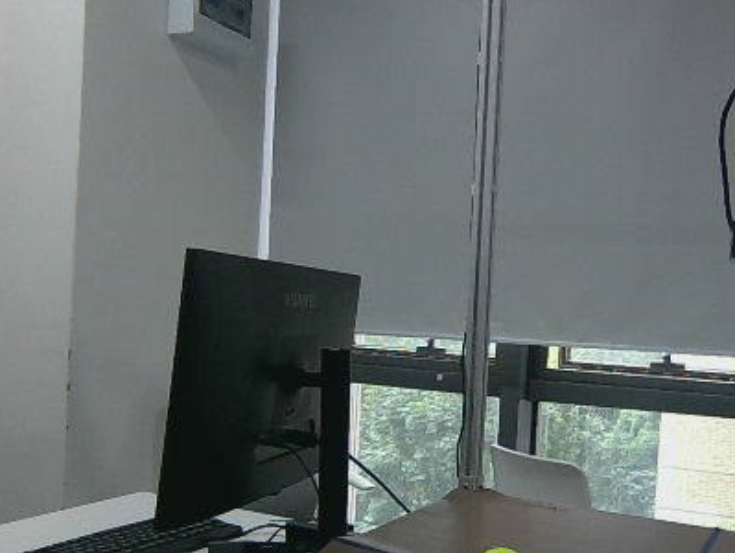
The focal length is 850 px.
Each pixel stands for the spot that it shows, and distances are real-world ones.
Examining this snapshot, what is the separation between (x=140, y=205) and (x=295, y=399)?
55.15 inches

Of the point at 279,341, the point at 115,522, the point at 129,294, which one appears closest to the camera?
the point at 279,341

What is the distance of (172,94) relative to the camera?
8.424 feet

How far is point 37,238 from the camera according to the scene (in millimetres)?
2310

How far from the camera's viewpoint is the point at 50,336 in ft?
7.483

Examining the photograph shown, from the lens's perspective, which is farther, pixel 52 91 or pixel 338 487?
pixel 52 91

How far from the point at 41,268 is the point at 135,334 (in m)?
0.302

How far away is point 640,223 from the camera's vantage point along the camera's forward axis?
2.458 meters

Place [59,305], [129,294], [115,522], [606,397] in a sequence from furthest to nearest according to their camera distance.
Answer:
[606,397]
[129,294]
[59,305]
[115,522]

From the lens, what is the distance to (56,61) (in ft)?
7.574

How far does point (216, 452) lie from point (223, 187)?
1822 mm

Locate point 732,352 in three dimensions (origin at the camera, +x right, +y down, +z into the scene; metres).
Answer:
(1.028, 0.214, 2.327)

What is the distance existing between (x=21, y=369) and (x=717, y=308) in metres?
1.900

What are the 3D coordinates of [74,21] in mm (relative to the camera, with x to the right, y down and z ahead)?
(-737, -643, 2291)

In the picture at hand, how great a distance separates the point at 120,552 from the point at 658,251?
1.747 metres

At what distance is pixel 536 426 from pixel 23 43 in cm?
191.6

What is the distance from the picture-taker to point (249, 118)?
287.4cm

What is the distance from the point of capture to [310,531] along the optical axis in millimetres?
1306

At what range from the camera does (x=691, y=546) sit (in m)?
1.070

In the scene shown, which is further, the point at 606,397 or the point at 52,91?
the point at 606,397

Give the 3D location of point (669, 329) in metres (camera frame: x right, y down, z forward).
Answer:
(0.873, 0.150, 2.407)

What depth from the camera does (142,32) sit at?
2466 mm

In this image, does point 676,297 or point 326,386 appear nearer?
point 326,386
